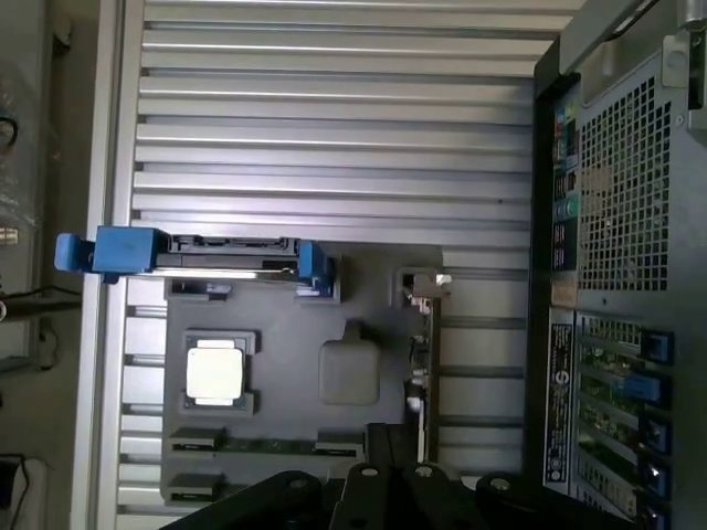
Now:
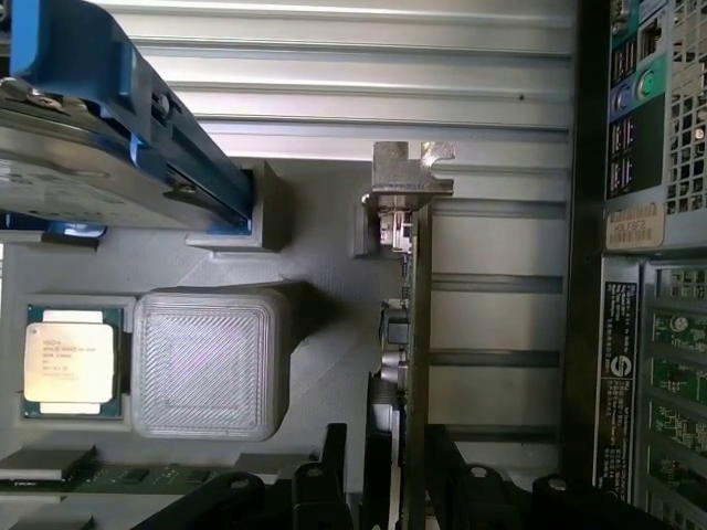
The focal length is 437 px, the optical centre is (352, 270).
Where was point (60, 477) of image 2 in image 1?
[212, 443]
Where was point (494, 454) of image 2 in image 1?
[481, 435]
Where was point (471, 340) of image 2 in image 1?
[466, 360]
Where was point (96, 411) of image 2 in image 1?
[230, 403]
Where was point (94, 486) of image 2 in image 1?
[232, 449]
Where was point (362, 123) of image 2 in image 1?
[396, 218]
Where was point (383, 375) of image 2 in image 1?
[413, 381]
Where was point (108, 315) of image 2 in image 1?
[237, 343]
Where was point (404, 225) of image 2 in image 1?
[425, 301]
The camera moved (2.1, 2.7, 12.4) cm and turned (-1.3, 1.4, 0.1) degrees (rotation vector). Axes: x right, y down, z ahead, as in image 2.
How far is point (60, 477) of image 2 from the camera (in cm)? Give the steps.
Same point in image 1: (212, 443)
Lens distortion: small
Corrected for the turn = (212, 443) rotated by (1.3, -1.4, -0.1) degrees = (202, 433)
Parallax in x = 202 - 60 = 142 px
Pixels from centre = 202 - 352 = -150 px
Depth = (focal length * move right - pixels from centre * move ahead) / parallax = (437 * 2.1 - (-150) * 12.4) / 142 = (917.7 - (-1860)) / 142 = 2777.7 / 142 = 19.6 cm
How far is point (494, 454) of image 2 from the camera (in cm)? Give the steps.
Same point in image 1: (481, 435)
Lens distortion: small
Corrected for the turn = (481, 435) rotated by (1.3, -1.4, -0.1) degrees = (469, 422)
Parallax in y = 422 - 454 = -32 px
Pixels from centre = 422 - 270 = 152 px
Depth = (focal length * move down - pixels from centre * move ahead) / parallax = (437 * 2.7 - 152 * 12.4) / (-32) = (1179.9 - 1884.8) / (-32) = -704.9 / (-32) = 22.0 cm
